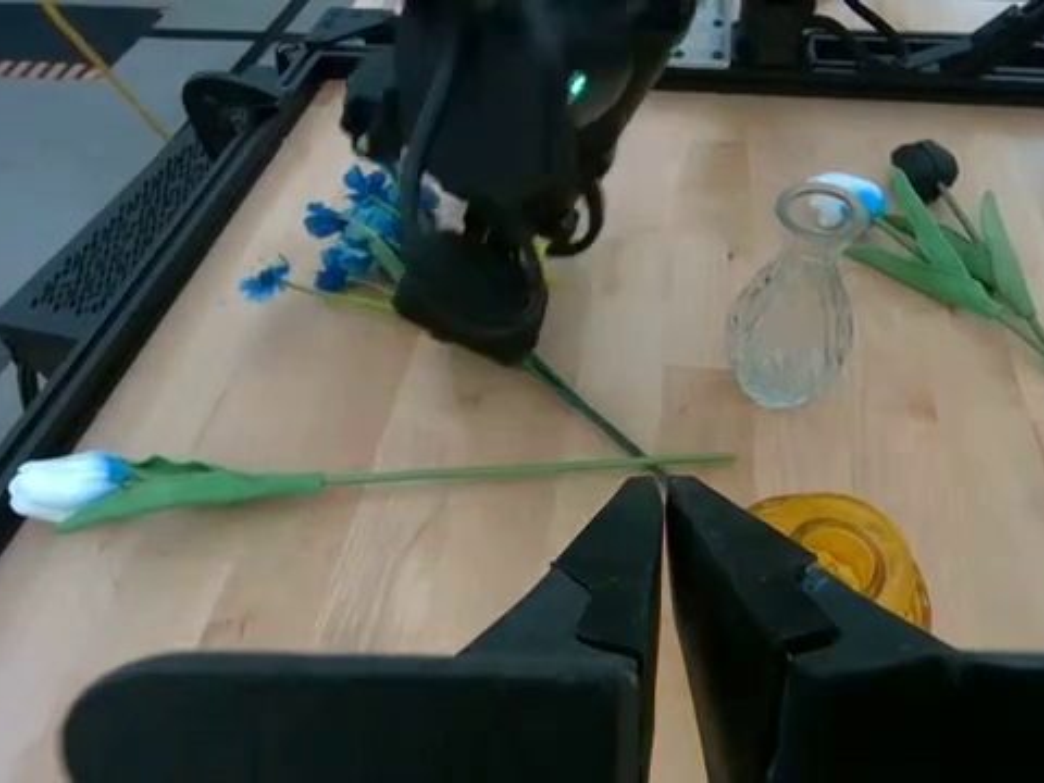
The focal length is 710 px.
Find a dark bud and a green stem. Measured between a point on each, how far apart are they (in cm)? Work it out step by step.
Dark bud: at (923, 159), depth ~ 44.9 cm
Green stem: at (390, 475), depth ~ 34.7 cm
Gap in the image plane ~ 36.5 cm
Depth gap = 44.9 - 34.7 = 10.2 cm
Total distance = sqrt(gap in the image plane**2 + depth gap**2) = sqrt(36.5**2 + 10.2**2) = 37.9 cm
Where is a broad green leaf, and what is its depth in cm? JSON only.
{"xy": [942, 257], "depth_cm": 40.5}
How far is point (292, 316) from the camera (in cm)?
41.8
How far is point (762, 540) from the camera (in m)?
0.081
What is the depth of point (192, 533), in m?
0.332
